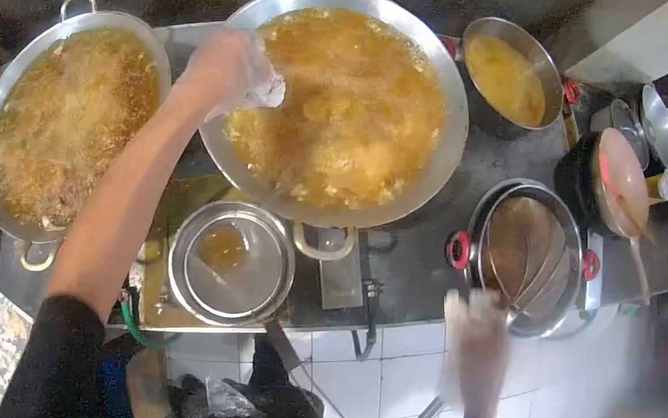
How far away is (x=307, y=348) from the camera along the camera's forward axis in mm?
1359

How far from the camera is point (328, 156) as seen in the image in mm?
587

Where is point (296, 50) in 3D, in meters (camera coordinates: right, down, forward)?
(-0.066, -0.298, 0.609)

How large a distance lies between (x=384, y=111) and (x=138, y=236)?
1.543ft

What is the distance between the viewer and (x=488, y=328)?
0.411m

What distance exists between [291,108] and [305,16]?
216 mm

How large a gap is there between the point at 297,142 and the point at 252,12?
0.271 meters

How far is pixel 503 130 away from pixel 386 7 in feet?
1.575

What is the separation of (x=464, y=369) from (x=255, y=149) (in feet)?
1.506

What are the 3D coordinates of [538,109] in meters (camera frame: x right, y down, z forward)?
(0.621, -0.309, 0.908)

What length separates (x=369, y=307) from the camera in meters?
0.754

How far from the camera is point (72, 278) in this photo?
22.1cm

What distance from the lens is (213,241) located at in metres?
0.724

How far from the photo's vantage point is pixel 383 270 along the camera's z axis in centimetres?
80.4

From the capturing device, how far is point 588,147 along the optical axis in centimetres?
93.3

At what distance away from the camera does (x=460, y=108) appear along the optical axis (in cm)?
61.9

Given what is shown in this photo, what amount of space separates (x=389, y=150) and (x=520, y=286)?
1.288 ft

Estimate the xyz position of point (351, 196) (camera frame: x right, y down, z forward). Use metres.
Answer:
(0.028, -0.020, 0.586)
